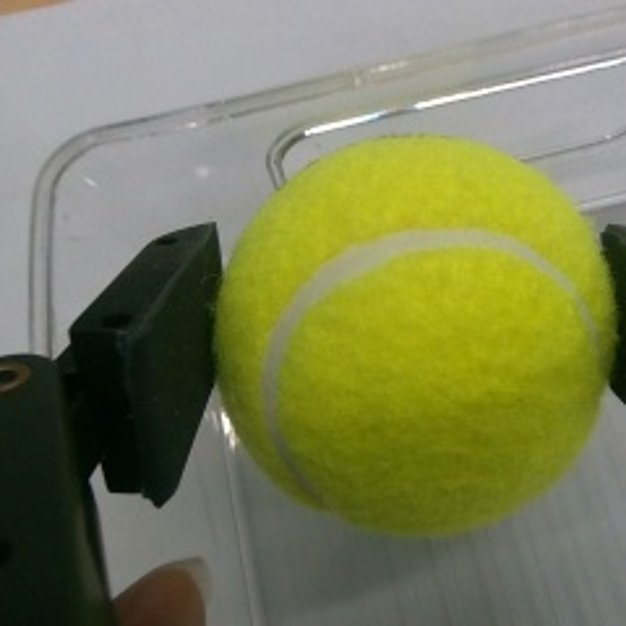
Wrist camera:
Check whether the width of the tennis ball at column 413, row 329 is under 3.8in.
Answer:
Yes.
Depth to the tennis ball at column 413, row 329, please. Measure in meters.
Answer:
0.079m.
